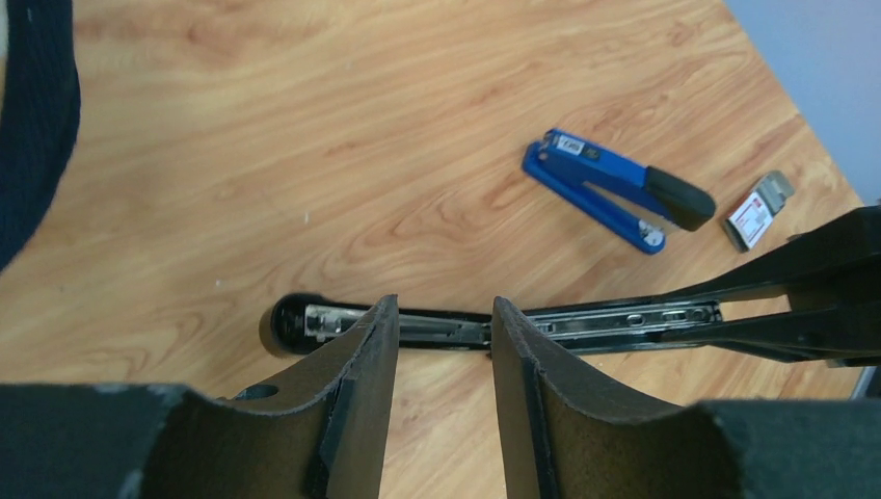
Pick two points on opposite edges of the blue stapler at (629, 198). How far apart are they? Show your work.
Real size: about 14.8 cm
Edge pixels: (528, 148), (691, 230)
Size in pixels = sqrt((691 - 528)^2 + (230 - 148)^2) = 182 px
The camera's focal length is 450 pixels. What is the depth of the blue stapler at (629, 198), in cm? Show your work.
Depth = focal length * real size / size in pixels = 450 * 14.8 / 182 = 36.6 cm
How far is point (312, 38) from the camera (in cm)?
32.5
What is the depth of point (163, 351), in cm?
22.9
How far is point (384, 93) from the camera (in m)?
0.337
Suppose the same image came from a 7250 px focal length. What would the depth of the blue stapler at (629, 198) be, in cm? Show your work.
Depth = focal length * real size / size in pixels = 7250 * 14.8 / 182 = 589.6 cm
